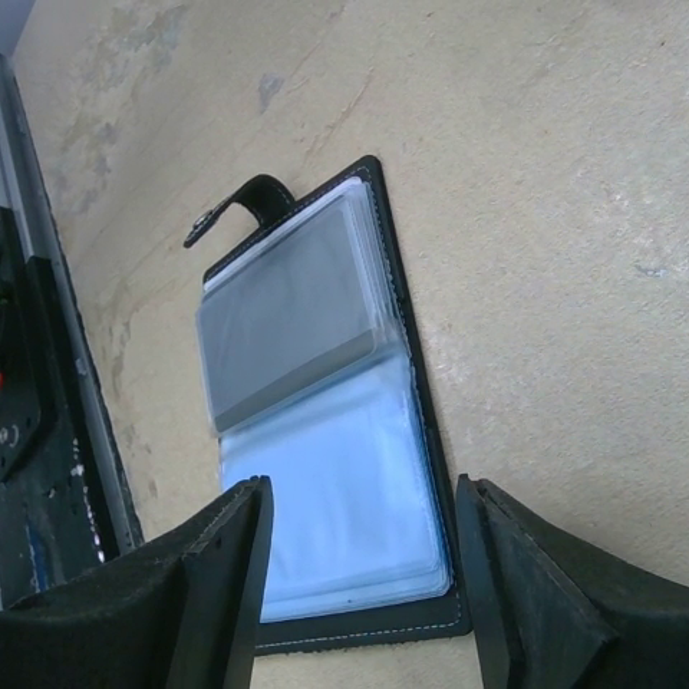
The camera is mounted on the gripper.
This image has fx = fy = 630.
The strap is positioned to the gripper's left.
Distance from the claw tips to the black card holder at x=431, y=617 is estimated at 6.0 cm.
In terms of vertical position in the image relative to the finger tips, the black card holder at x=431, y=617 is further down.
